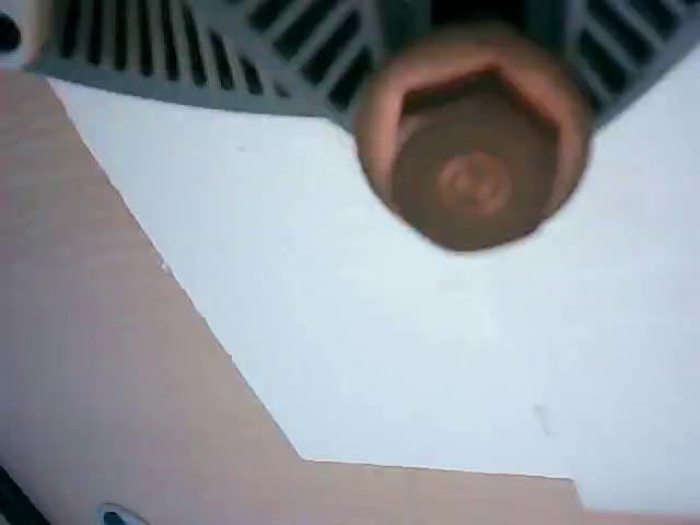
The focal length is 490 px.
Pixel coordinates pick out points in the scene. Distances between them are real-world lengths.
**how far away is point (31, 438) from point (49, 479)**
approximately 1.6 centimetres

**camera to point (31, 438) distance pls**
approximately 16.7 centimetres

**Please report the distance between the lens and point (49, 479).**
approximately 16.3 centimetres

